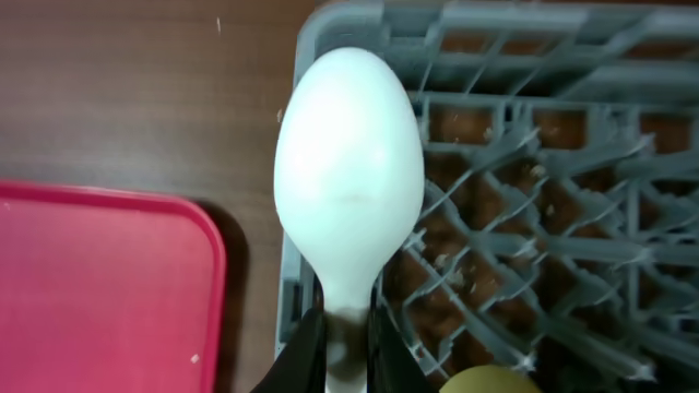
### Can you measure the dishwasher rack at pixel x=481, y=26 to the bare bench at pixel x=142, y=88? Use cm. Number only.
25.7

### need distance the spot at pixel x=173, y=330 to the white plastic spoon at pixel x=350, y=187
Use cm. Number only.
23.9

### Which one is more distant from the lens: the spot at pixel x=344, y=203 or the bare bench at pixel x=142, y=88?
bare bench at pixel x=142, y=88

